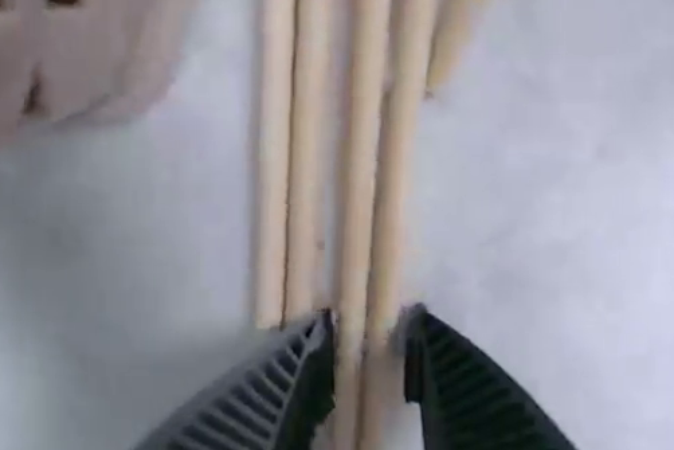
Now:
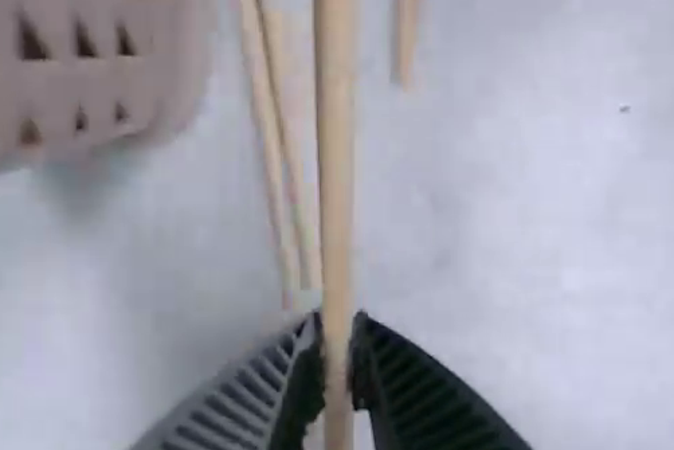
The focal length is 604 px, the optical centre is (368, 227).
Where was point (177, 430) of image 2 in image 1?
on the gripper
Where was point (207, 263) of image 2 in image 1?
[135, 308]
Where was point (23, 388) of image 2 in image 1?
out of view
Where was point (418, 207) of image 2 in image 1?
[461, 280]
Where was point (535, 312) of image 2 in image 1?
[587, 434]
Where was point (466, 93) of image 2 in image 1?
[571, 135]
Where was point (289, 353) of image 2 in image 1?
on the gripper
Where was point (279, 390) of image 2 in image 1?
on the gripper
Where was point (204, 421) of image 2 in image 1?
on the gripper
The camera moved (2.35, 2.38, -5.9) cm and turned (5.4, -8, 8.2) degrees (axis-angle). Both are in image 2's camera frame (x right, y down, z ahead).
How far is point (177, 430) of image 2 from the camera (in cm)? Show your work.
In image 1: it moves with the camera, so can't triangulate
Depth by eye ≈ 9.2 cm
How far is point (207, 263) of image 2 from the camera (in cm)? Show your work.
In image 1: (135, 308)
Lens distortion: small
Corrected for the turn = (135, 308) rotated by (-5.4, 8, -8.2) degrees = (241, 388)
Disparity in y = 388 - 263 = 125 px
Pixels from centre = 388 - 227 = 161 px
Depth = (focal length · move down - pixels from centre · move ahead) / disparity = (604 · 2.38 - 161 · (-5.9)) / 125 = (1437.52 - (-949.9)) / 125 = 2387.42 / 125 = 19.1 cm
